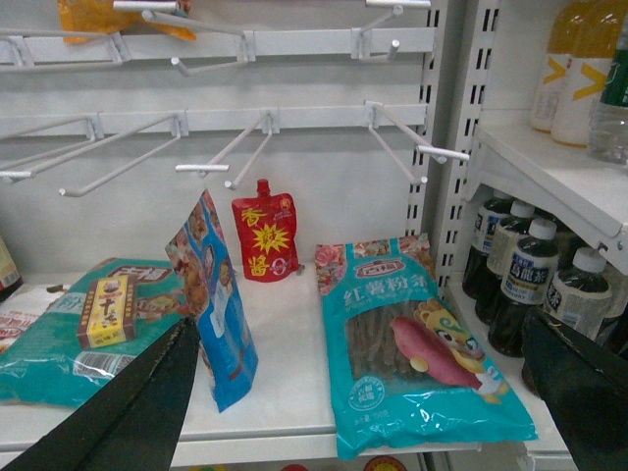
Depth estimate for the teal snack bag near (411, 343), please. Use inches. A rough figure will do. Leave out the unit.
19
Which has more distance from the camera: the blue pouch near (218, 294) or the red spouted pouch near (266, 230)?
red spouted pouch
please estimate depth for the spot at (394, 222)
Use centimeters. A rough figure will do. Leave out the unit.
70
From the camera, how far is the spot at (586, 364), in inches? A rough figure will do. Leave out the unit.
3
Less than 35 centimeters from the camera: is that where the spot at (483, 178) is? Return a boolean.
False
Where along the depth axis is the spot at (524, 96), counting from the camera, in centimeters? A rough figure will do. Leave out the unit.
59
